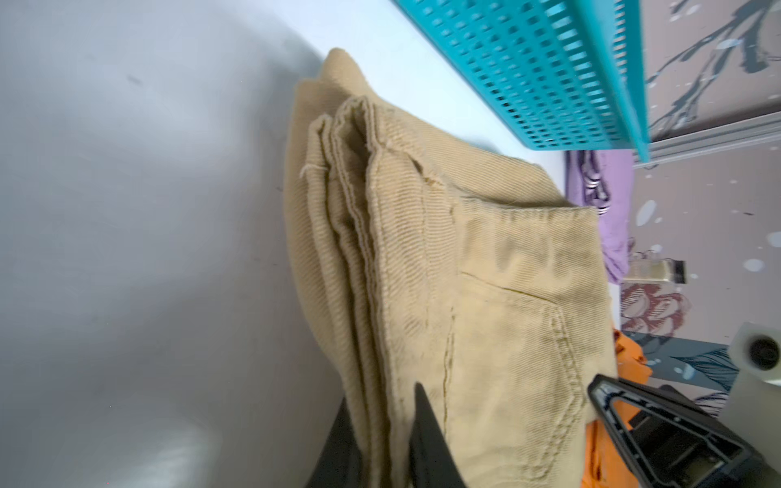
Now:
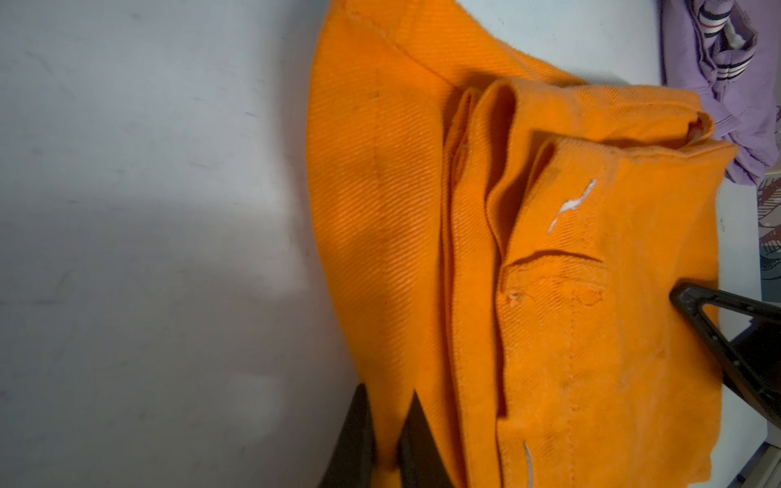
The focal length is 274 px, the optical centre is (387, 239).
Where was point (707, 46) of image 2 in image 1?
[588, 194]
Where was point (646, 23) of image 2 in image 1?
[559, 172]
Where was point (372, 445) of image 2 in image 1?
on the gripper
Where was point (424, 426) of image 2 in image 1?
on the gripper
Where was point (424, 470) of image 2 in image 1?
on the gripper
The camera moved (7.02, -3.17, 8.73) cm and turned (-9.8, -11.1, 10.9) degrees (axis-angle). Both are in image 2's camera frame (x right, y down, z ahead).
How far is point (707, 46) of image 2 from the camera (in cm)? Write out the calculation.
Same point in image 1: (588, 194)
Lens distortion: small, but non-square pixels can throw off triangulation
Depth ~ 23.0 cm
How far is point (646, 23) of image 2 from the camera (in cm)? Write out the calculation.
Same point in image 1: (559, 172)
Lens distortion: small, but non-square pixels can throw off triangulation
Depth ~ 24.1 cm
